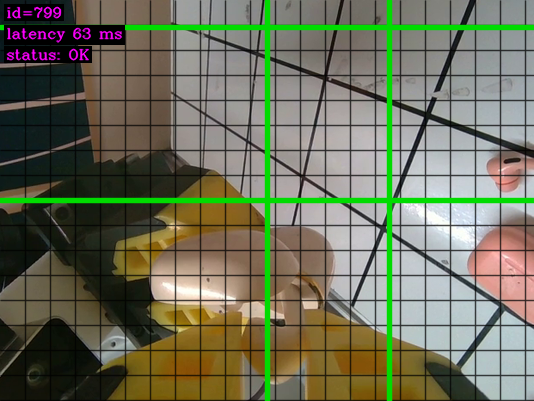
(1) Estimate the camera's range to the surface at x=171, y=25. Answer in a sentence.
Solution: The camera is separated from the surface at x=171, y=25 by 0.497 meters.
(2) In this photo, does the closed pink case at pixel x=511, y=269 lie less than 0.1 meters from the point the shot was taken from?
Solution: No.
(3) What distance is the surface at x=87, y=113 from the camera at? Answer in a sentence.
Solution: In this image, the depth of the surface at x=87, y=113 is roughly 0.551 meters.
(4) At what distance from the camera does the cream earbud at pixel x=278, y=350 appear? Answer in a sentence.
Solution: From where the picture was taken, the cream earbud at pixel x=278, y=350 is about 0.084 meters away.
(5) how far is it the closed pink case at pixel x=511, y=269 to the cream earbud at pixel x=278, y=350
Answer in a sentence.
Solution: The straight-line distance between the closed pink case at pixel x=511, y=269 and the cream earbud at pixel x=278, y=350 is 0.186 meters.
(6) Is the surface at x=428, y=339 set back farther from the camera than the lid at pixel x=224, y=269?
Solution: Yes.
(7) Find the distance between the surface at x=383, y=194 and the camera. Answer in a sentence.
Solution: The surface at x=383, y=194 has a depth from the camera of 0.284 meters.
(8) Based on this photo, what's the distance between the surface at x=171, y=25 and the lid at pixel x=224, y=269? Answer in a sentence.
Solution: The straight-line distance between the surface at x=171, y=25 and the lid at pixel x=224, y=269 is 0.507 meters.
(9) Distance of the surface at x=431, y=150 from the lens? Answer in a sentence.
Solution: The surface at x=431, y=150 lies at roughly 0.244 meters from the camera.
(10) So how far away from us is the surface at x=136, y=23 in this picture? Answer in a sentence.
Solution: The surface at x=136, y=23 lies at roughly 0.528 meters from the camera.
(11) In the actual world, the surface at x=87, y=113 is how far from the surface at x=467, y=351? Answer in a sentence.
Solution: The real-world distance between the surface at x=87, y=113 and the surface at x=467, y=351 is approximately 0.594 meters.
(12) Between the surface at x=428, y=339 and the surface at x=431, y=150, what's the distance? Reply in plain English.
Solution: Straight-line distance, the surface at x=428, y=339 to the surface at x=431, y=150: 0.159 meters.
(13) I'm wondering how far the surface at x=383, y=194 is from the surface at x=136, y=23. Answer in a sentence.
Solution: The distance of the surface at x=136, y=23 from the surface at x=383, y=194 is about 0.474 meters.
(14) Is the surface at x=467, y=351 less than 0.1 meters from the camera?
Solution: No.
